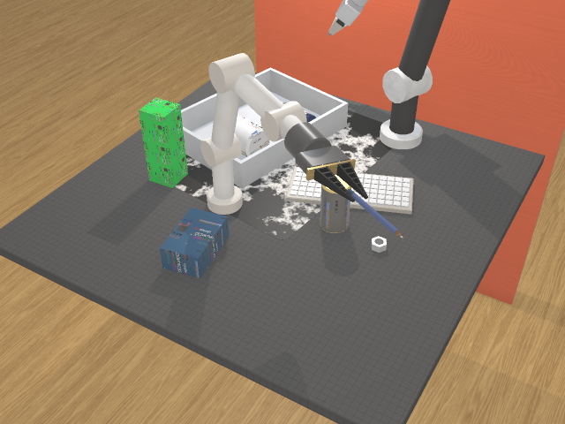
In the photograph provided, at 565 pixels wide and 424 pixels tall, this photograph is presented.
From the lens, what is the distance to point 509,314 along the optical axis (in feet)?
7.67

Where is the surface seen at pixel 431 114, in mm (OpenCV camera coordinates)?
(460, -301, 2121)

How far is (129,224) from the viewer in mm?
1593

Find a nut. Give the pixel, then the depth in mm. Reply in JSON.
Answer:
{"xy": [380, 245], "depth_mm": 1509}

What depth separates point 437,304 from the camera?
139.4cm

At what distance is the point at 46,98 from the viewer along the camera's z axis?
3496 millimetres

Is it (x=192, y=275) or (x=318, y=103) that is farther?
(x=318, y=103)

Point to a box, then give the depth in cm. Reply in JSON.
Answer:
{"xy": [163, 141], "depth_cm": 161.8}

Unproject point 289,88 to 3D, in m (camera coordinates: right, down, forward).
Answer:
(0.019, -0.360, 2.004)

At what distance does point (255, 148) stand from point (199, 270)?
0.44 m

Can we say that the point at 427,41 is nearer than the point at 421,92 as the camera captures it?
Yes

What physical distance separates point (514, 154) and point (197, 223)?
87.4cm

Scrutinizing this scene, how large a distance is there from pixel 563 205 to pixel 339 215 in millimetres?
1631

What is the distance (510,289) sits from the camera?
7.664 ft

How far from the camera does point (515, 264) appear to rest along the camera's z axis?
2.27 meters

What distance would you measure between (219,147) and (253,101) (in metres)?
0.19

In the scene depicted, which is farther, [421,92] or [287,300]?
[421,92]

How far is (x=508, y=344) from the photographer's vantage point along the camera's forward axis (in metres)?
2.23

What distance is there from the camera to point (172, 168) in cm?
167.2
